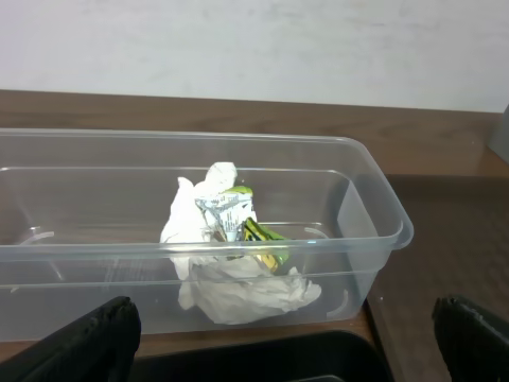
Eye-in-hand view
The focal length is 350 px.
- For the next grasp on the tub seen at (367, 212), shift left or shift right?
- right
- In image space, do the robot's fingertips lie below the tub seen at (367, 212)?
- yes
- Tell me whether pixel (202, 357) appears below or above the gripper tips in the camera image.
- below
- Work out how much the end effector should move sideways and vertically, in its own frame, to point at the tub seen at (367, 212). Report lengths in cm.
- right 6.7cm and down 6.6cm
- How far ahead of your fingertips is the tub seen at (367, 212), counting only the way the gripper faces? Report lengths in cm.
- 17.3cm
